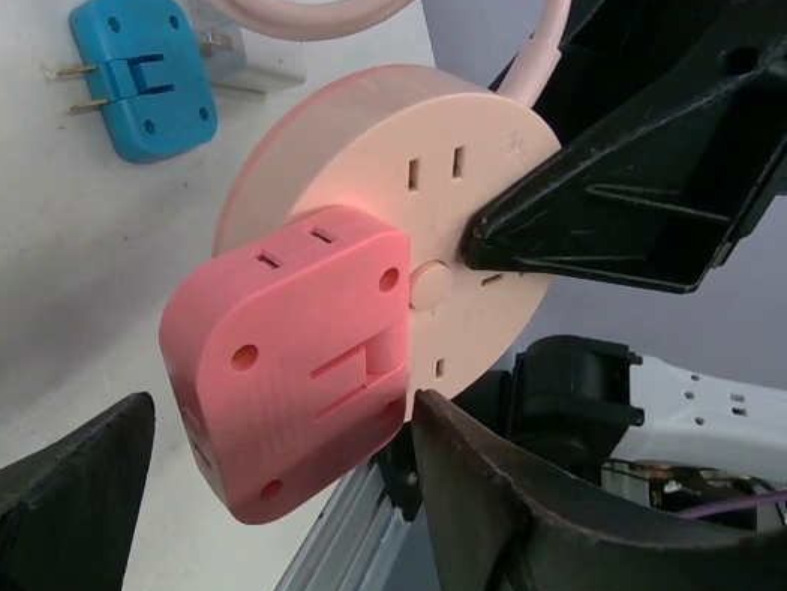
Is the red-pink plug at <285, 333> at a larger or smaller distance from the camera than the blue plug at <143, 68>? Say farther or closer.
closer
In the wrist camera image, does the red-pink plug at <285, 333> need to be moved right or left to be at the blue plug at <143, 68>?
left
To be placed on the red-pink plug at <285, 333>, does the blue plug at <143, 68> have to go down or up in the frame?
down
